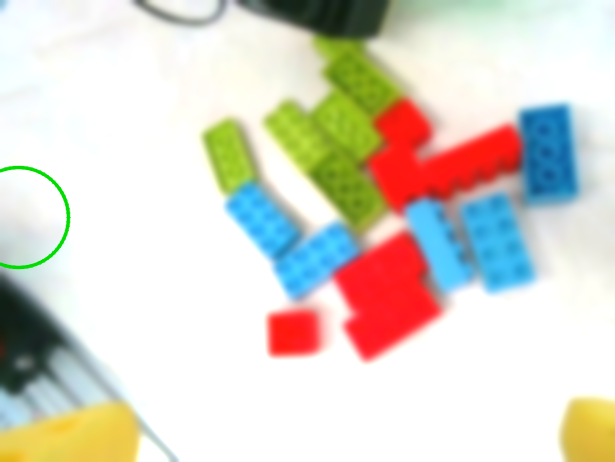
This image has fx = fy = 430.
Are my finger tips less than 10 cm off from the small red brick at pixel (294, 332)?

No.

